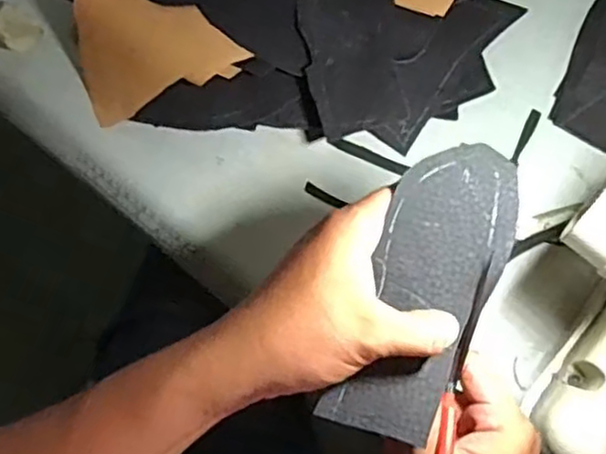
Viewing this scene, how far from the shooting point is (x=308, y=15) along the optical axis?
58.8 centimetres

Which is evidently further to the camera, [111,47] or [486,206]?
[111,47]

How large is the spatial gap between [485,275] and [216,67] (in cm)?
30.6

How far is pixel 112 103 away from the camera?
2.039 ft

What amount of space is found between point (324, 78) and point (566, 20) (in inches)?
9.21

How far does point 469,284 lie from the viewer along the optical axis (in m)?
0.399

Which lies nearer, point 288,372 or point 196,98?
point 288,372

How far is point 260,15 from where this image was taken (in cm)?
59.0

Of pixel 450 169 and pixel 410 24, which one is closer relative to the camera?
pixel 450 169

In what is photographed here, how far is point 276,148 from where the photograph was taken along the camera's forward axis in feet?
1.999

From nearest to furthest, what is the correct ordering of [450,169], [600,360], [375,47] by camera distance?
[450,169] → [600,360] → [375,47]

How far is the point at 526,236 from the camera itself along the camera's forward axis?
0.567m

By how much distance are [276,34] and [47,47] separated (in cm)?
21.4

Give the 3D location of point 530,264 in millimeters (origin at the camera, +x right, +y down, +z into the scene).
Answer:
(188, 31, 573)

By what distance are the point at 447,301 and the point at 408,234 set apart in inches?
1.78

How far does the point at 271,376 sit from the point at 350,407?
0.054 metres

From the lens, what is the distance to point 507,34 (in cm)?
62.6

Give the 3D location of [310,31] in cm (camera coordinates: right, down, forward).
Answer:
(0.6, -16.2, 58.6)

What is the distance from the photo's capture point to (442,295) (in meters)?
0.399

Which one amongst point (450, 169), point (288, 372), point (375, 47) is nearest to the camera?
point (288, 372)

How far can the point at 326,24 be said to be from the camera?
1.912 ft

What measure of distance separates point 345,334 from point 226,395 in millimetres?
68

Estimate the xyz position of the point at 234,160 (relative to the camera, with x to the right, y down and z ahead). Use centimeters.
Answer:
(-5.9, -5.8, 61.1)
